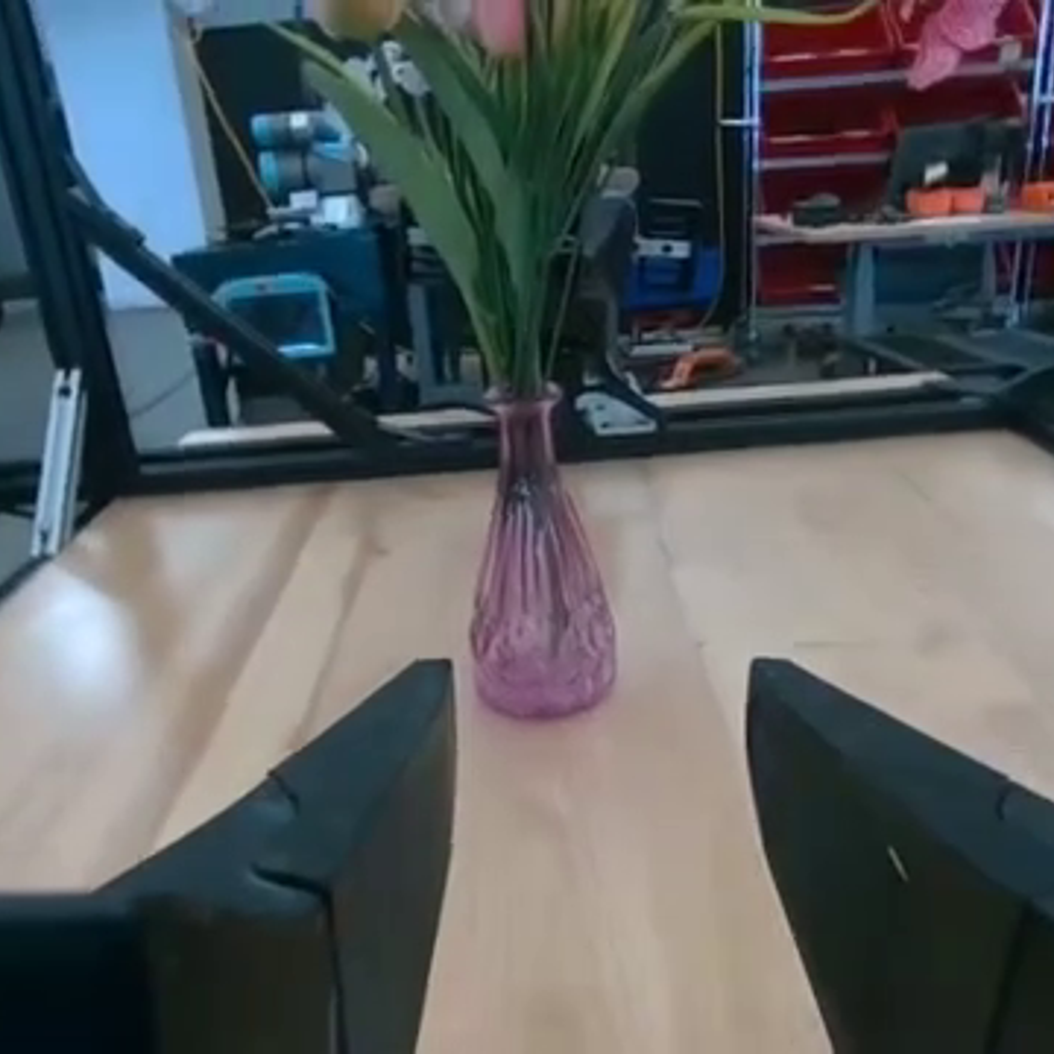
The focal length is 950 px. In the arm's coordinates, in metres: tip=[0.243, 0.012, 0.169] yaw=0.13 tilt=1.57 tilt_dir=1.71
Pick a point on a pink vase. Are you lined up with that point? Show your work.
Pink vase: pixel (543, 604)
Going straight down, the gripper lands: below the picture
Error right in the picture ≈ -0.011 m
Error up in the picture ≈ 0.290 m
Picture right, in the arm's axes = (cos(yaw), sin(yaw)) = (cos(0.13), sin(0.13)) = (0.992, 0.130)
Picture up, in the arm's axes = (-sin(yaw), cos(yaw)) = (-0.130, 0.992)
Move = error right * picture right + error up * picture up = -0.011 * (0.992, 0.130) + 0.290 * (-0.130, 0.992) = (-0.049, 0.286) m
New position = tip + move = (0.243, 0.012) + (-0.049, 0.286) = (0.194, 0.298) m
Distance to move = sqrt((-0.049)^2 + 0.286^2) = 0.290 m
Lined up (within 0.02 m)? 0.290 >= 0.02, so no
